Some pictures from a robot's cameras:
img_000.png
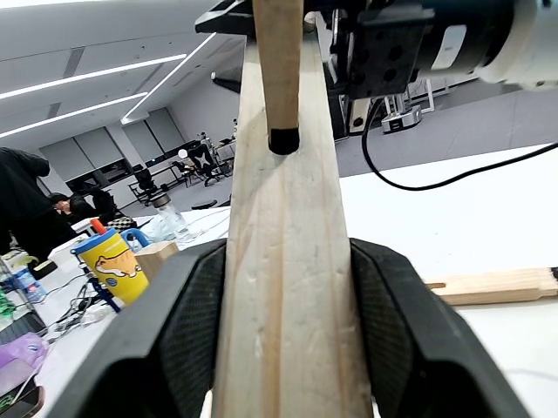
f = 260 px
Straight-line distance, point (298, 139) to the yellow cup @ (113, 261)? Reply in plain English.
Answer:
The 3D distance between point (298, 139) and the yellow cup @ (113, 261) comes to 0.587 m.
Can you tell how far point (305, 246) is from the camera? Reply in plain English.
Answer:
Point (305, 246) lies at roughly 0.085 m from the camera.
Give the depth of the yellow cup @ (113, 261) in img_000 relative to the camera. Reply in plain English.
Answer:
The depth of the yellow cup @ (113, 261) in img_000 is 0.551 m.
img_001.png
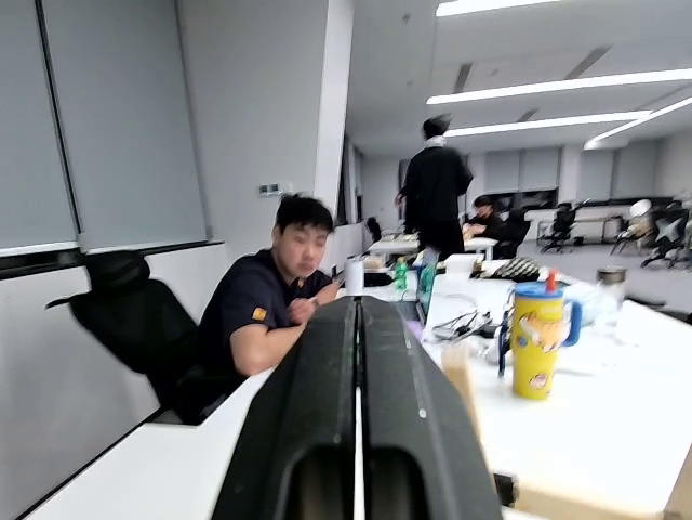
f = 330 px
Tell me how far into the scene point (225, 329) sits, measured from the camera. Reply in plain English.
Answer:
Measured from the camera, point (225, 329) is 0.845 m away.
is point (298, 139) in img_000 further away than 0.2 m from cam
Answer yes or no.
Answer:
no
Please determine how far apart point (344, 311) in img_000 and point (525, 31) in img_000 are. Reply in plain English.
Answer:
The 3D distance between point (344, 311) in img_000 and point (525, 31) in img_000 comes to 0.213 m.
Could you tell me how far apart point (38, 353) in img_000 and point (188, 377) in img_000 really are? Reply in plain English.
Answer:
Point (188, 377) in img_000 lies at a distance from point (38, 353) in img_000 of about 0.834 m.
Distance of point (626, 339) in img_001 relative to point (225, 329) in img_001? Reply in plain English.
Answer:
distance from point (225, 329) in img_001 to point (626, 339) in img_001 is roughly 1.026 m
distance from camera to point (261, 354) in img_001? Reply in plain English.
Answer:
The camera sees point (261, 354) in img_001 at a depth of 0.786 m.
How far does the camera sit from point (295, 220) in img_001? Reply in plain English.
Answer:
The z-distance from the camera to point (295, 220) in img_001 is 1.041 m.
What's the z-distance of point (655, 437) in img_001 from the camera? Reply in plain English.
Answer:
Point (655, 437) in img_001 lies at roughly 0.495 m from the camera.
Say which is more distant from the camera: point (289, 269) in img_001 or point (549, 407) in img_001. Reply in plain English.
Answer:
Of the pair point (289, 269) in img_001 and point (549, 407) in img_001, the one farther out is point (289, 269) in img_001.
